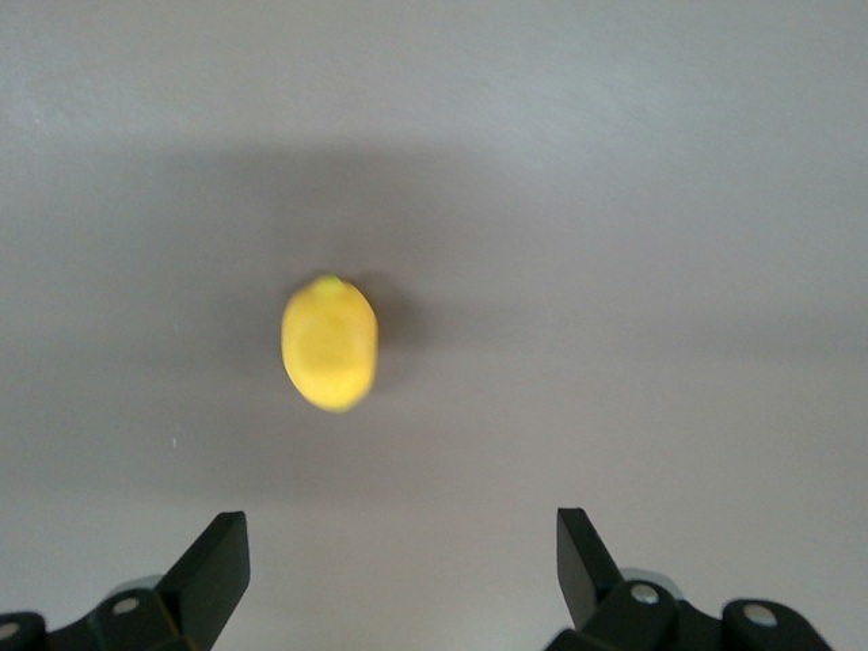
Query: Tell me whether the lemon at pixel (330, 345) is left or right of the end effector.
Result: Left.
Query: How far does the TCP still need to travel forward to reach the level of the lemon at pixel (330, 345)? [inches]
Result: About 7 inches.
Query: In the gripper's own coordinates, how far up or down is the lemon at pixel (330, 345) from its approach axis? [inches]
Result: Up by 1 inch.
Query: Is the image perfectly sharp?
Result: No, it looks slightly soft and blurry.
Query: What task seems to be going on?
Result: Reaching to pick up a lemon
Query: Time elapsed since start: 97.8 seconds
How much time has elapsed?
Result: 97.8 seconds have elapsed since the start.
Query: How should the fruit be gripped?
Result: Gently, around its middle
